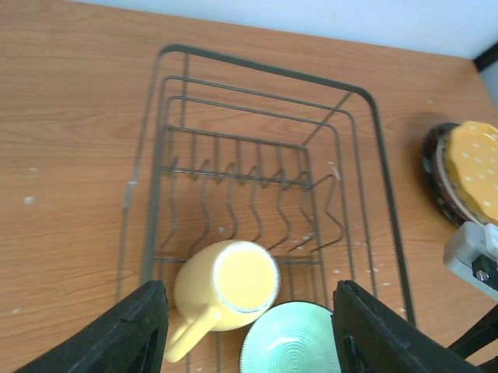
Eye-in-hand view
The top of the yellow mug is 5 inches above the table.
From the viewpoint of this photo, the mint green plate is 12 inches away.
